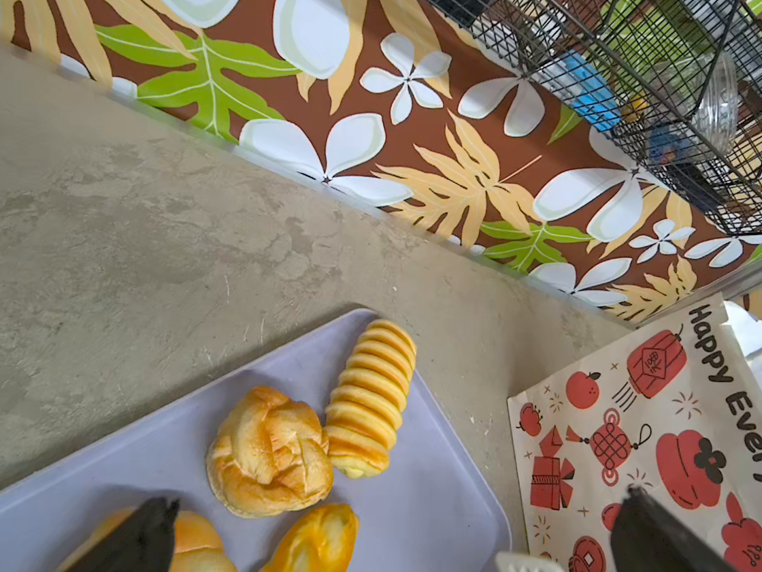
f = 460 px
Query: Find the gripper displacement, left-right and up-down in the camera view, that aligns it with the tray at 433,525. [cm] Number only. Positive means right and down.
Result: +2.6, +29.6
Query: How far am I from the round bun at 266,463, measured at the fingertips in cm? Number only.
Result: 25.0
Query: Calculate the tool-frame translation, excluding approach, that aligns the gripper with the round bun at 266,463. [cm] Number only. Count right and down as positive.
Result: -9.5, +16.7
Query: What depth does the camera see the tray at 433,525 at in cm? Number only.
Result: 41.5
